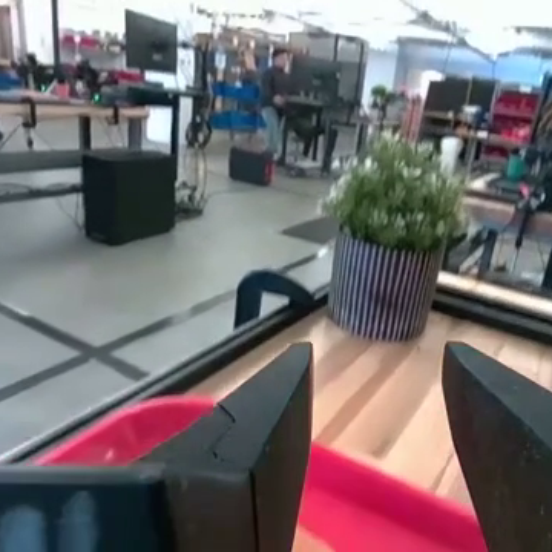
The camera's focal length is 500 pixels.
What's the approach-axis offset to the tray at x=367, y=514 from the fingertips?
about 17.3 centimetres
